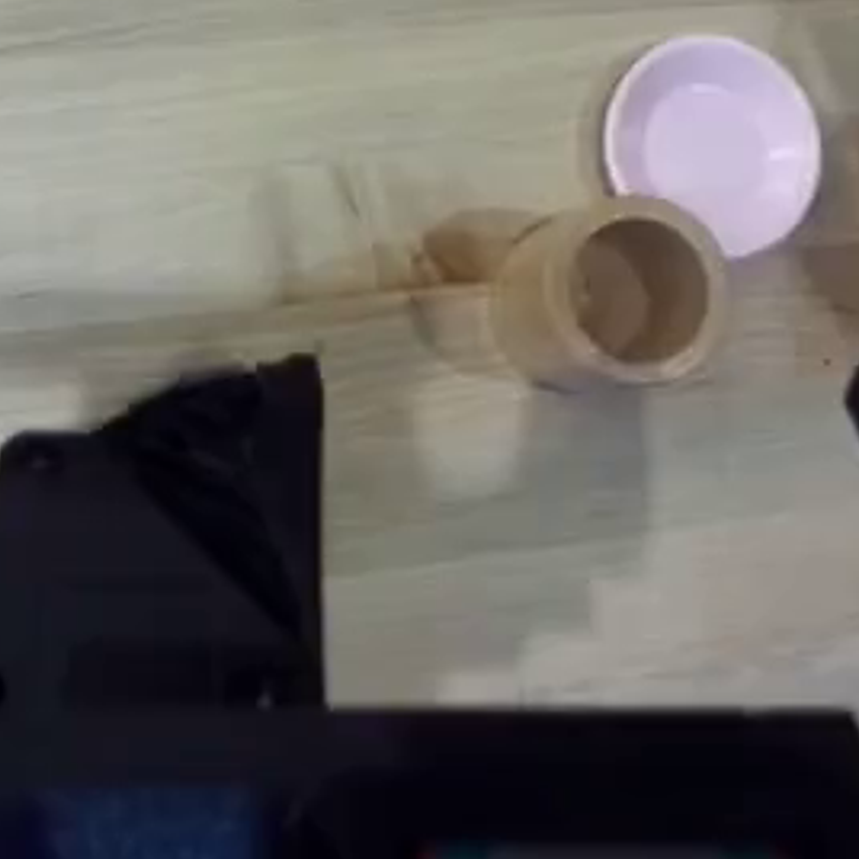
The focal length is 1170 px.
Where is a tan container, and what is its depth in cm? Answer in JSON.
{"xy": [607, 299], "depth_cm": 38.1}
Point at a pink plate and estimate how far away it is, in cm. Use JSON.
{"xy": [713, 149], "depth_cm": 41.2}
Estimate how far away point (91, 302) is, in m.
0.381
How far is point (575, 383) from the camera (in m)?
0.373
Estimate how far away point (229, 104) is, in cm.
39.4
